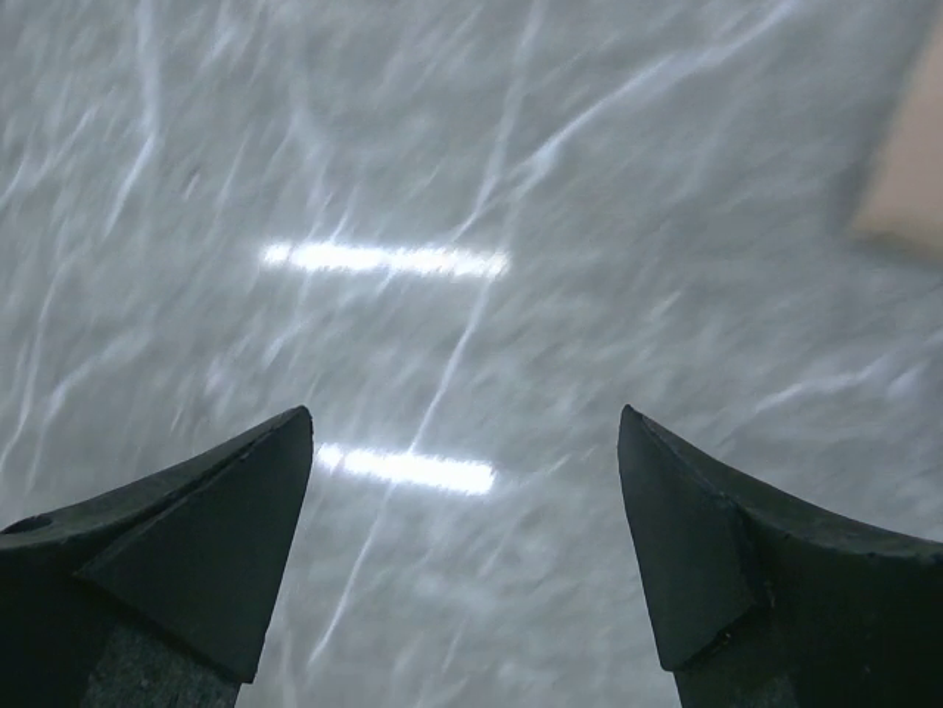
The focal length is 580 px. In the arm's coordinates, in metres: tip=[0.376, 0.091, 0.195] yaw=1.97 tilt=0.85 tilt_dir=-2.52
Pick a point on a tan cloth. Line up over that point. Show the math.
Tan cloth: at (902, 207)
Going straight down, the gripper lands at: (558, 368)
Offset right in the picture ≈ 0.168 m
Offset up in the picture ≈ 0.082 m
Picture right, in the arm's axes = (cos(yaw), sin(yaw)) = (cos(1.97), sin(1.97)) = (-0.389, 0.921)
Picture up, in the arm's axes = (-sin(yaw), cos(yaw)) = (-0.921, -0.389)
Move = offset right · picture right + offset up · picture up = 0.168 · (-0.389, 0.921) + 0.082 · (-0.921, -0.389) = (-0.141, 0.123) m
New position = tip + move = (0.376, 0.091) + (-0.141, 0.123) = (0.235, 0.214) m
Distance to move = √((-0.141)² + 0.123²) = 0.187 m
Lined up before moving (within 0.02 m)? 0.187 ≥ 0.02, so no
